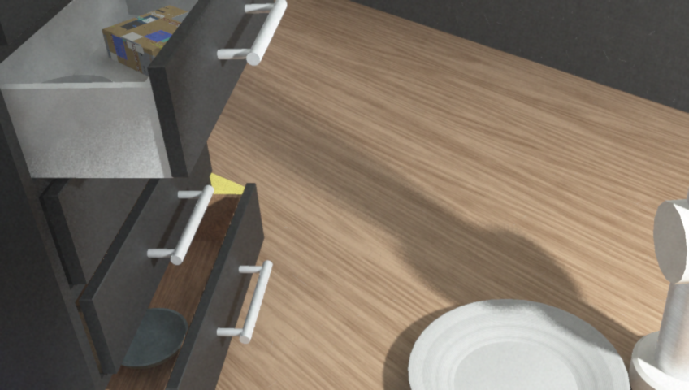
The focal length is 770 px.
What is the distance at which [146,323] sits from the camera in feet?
2.779

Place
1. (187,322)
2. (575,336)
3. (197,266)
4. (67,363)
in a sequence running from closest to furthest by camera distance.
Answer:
(67,363) → (575,336) → (187,322) → (197,266)

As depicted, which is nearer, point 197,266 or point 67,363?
point 67,363

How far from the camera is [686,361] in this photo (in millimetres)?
703

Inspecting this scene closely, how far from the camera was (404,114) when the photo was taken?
1.262 meters

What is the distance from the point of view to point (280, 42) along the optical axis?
1553 millimetres

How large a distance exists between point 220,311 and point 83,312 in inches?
7.39

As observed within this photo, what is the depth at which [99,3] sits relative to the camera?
75.0 cm

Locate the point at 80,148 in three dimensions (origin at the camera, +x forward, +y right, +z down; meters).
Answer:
(0.538, -0.184, -0.033)

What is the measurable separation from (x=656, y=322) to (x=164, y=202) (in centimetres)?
53.7

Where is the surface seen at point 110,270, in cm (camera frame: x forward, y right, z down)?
(64.9, -19.8, 6.3)

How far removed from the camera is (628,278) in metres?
0.893

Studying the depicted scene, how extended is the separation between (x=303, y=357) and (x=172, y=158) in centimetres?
36.1

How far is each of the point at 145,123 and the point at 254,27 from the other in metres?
0.235

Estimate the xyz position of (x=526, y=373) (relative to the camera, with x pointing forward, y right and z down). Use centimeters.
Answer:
(77.9, 18.4, 18.0)

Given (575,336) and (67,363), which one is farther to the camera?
(575,336)

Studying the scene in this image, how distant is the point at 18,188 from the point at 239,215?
359 mm

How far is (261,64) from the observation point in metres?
1.469

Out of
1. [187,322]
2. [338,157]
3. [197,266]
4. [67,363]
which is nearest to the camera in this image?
[67,363]

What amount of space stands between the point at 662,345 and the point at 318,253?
0.421m

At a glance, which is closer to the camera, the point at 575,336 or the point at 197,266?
the point at 575,336

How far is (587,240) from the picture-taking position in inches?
37.69

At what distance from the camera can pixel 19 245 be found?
56.8 cm
